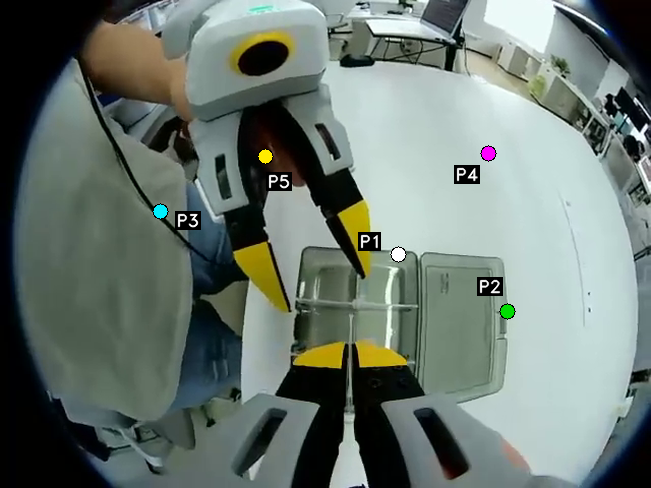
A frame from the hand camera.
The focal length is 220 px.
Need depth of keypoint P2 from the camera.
Keypoint P2 sits about 8.4 inches away.

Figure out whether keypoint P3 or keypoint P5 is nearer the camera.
Keypoint P5 is closer to the camera.

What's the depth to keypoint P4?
Its depth is about 12.2 inches.

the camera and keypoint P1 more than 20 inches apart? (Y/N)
N

